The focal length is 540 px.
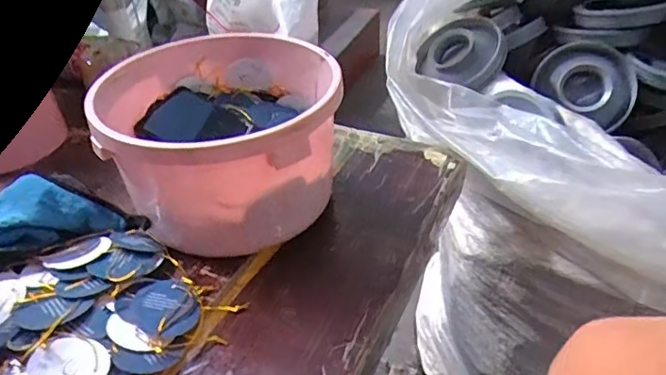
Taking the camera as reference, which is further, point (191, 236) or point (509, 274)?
point (509, 274)

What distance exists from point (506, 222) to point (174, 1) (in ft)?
6.166

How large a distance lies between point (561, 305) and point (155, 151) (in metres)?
0.482

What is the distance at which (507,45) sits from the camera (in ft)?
2.586

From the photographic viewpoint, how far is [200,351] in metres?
0.413

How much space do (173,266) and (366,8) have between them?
6.992ft

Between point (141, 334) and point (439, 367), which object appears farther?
point (439, 367)

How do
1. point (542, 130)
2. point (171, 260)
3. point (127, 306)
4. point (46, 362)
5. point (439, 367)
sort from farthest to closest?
point (439, 367) → point (542, 130) → point (171, 260) → point (127, 306) → point (46, 362)

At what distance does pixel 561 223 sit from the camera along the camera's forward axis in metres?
0.526

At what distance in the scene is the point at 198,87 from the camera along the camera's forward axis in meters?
0.580

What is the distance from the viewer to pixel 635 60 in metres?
0.781

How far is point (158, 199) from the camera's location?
0.470 m

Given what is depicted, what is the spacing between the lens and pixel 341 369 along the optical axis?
1.313 feet

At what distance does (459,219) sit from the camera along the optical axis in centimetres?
75.7

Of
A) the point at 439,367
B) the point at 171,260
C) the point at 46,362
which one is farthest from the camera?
the point at 439,367

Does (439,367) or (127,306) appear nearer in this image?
(127,306)

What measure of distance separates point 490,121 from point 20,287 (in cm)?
49.0

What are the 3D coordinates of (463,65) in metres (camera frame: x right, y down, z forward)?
(0.188, -0.176, 0.775)

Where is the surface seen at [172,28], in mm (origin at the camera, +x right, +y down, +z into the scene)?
(-675, -667, 2263)

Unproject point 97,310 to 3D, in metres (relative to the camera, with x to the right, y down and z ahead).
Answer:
(-0.187, 0.098, 0.428)

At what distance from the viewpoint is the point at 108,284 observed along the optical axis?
1.464 feet

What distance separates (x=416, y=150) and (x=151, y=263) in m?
0.322
